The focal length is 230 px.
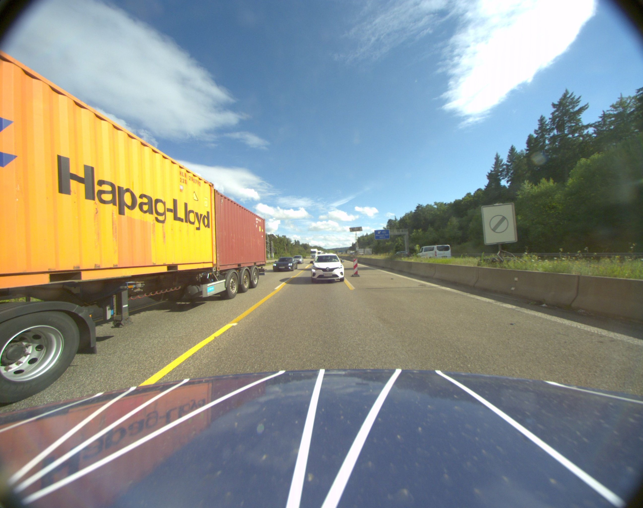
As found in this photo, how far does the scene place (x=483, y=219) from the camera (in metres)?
9.31

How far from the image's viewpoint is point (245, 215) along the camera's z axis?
9.97 meters

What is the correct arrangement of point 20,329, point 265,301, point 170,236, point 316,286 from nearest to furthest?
point 20,329 < point 170,236 < point 265,301 < point 316,286

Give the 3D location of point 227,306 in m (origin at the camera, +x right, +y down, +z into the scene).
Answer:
(-3.23, 1.70, 7.67)

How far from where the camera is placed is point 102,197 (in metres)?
3.51

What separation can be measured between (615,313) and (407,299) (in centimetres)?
451

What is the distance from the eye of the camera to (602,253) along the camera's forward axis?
22.7m

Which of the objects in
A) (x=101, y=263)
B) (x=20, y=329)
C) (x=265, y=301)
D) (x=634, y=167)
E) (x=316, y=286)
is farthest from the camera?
(x=634, y=167)

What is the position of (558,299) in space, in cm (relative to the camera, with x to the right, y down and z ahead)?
(620, 111, 594)

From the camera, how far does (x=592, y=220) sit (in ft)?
70.9

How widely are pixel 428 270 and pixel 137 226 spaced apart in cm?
1349

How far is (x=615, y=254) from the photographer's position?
61.8 ft

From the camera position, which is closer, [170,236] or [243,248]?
[170,236]

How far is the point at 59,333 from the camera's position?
9.44 ft

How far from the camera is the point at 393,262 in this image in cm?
2045

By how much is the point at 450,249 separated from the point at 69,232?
79.1 ft

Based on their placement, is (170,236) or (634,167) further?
(634,167)

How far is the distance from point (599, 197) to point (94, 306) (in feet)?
116

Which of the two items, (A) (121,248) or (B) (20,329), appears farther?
(A) (121,248)

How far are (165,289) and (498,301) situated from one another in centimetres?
995

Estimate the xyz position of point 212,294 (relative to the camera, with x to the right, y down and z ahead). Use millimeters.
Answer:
(-3370, 1160, 6913)

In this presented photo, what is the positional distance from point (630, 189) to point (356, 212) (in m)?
24.0

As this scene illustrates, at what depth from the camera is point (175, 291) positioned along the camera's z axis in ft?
22.0
